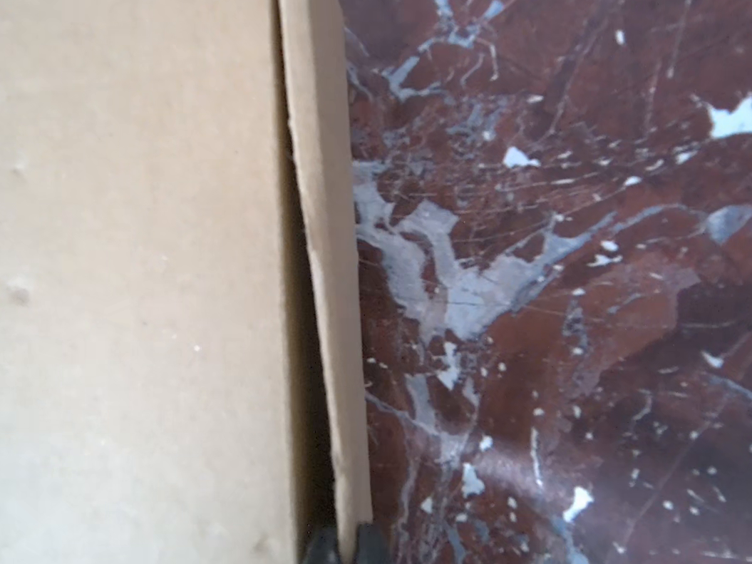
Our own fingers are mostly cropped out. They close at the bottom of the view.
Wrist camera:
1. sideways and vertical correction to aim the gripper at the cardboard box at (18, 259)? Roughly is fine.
Needs 0.06 meters to the left and 0.05 meters up to point at the cardboard box at (18, 259).
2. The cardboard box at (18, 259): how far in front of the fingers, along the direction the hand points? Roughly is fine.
0.02 meters ahead.
